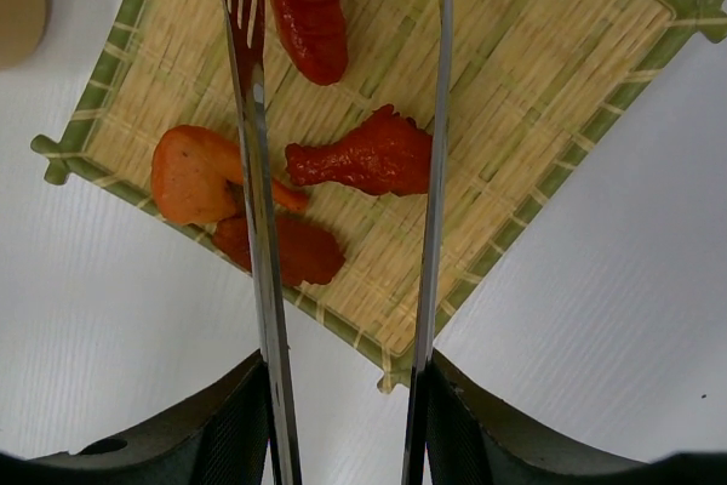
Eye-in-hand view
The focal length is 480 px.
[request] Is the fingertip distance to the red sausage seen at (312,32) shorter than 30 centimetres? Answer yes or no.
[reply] yes
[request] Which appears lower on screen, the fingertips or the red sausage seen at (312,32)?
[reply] the fingertips
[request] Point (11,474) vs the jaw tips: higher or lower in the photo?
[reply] lower
